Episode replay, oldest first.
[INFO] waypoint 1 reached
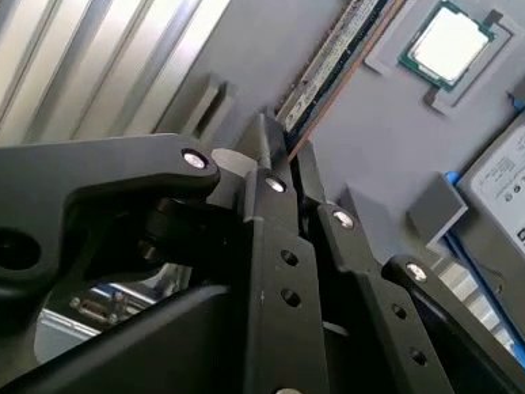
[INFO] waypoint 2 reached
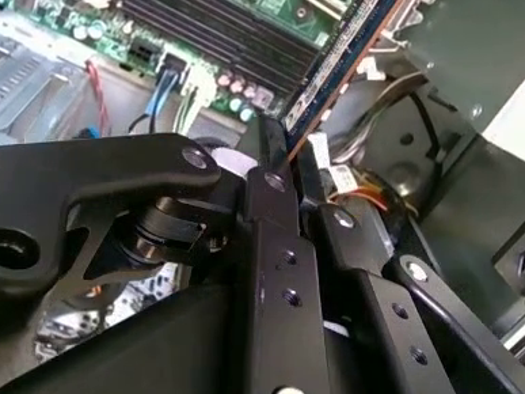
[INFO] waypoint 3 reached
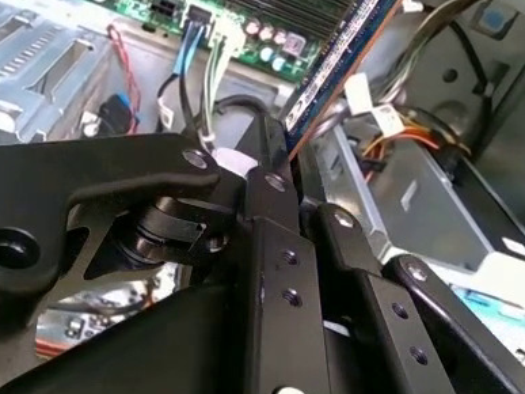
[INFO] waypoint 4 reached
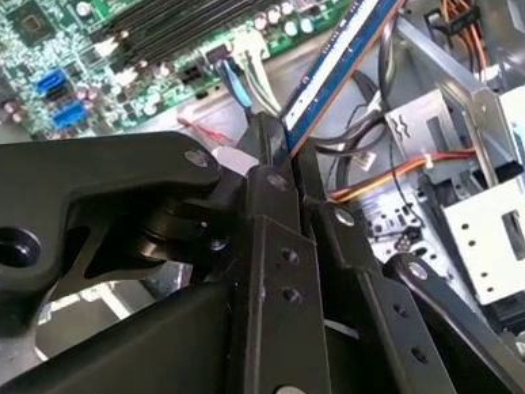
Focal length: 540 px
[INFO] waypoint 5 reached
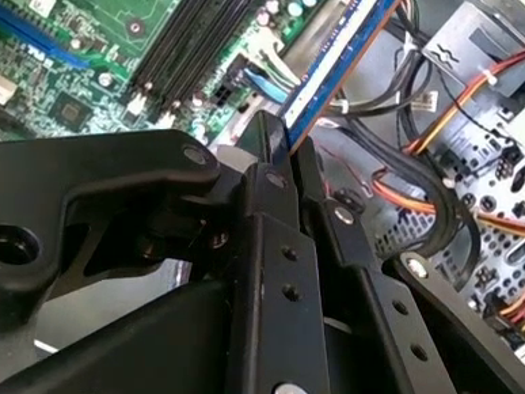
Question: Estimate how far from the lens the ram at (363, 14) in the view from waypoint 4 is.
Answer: I'd say 14 centimetres.

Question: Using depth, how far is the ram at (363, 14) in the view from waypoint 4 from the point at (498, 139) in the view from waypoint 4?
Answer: My estimate is 12 centimetres.

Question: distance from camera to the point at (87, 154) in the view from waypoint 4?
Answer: Its depth is about 9 centimetres.

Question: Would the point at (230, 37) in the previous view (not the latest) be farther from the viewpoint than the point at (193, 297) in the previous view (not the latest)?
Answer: yep

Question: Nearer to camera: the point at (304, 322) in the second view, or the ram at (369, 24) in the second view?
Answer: Closer: the point at (304, 322) in the second view

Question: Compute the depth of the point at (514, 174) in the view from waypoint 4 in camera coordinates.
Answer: It's about 23 centimetres away.

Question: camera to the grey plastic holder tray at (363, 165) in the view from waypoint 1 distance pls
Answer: Estimated at 32 centimetres.

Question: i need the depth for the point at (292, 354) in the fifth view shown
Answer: Its depth is about 7 centimetres.

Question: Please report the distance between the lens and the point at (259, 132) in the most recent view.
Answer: Roughly 15 centimetres.

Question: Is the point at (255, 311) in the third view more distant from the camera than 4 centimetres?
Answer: yep

